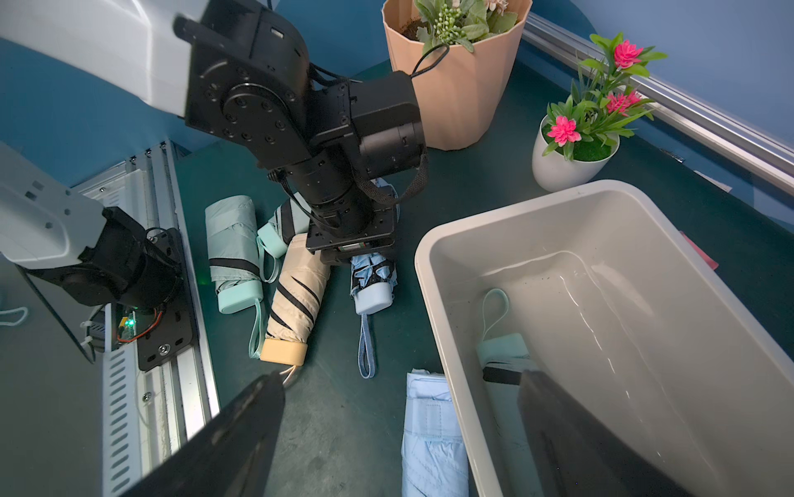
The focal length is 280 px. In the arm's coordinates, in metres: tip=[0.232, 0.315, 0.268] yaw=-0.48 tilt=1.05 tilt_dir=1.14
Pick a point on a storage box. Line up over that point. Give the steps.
Storage box: pixel (515, 208)
Spot straight below the gripper: (420, 422)
Error right in the picture ≈ 0.098 m
Error up in the picture ≈ 0.159 m
Picture right, in the arm's axes = (cos(yaw), sin(yaw)) = (cos(-0.48), sin(-0.48)) = (0.887, -0.462)
Picture up, in the arm's axes = (-sin(yaw), cos(yaw)) = (0.462, 0.887)
Move = error right × picture right + error up × picture up = 0.098 × (0.887, -0.462) + 0.159 × (0.462, 0.887) = (0.160, 0.096) m
New position = tip + move = (0.232, 0.315) + (0.160, 0.096) = (0.392, 0.411) m
Length of the move = √(0.160² + 0.096²) = 0.187 m
Already lined up (within 0.02 m)? 0.187 ≥ 0.02, so no
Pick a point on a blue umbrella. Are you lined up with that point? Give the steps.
Blue umbrella: pixel (372, 292)
Spot straight below the gripper: (420, 422)
Error right in the picture ≈ -0.053 m
Error up in the picture ≈ 0.126 m
Picture right, in the arm's axes = (cos(yaw), sin(yaw)) = (cos(-0.48), sin(-0.48)) = (0.887, -0.462)
Picture up, in the arm's axes = (-sin(yaw), cos(yaw)) = (0.462, 0.887)
Move = error right × picture right + error up × picture up = -0.053 × (0.887, -0.462) + 0.126 × (0.462, 0.887) = (0.011, 0.136) m
New position = tip + move = (0.232, 0.315) + (0.011, 0.136) = (0.243, 0.451) m
Length of the move = √(0.011² + 0.136²) = 0.136 m
Lined up (within 0.02 m)? 0.136 ≥ 0.02, so no
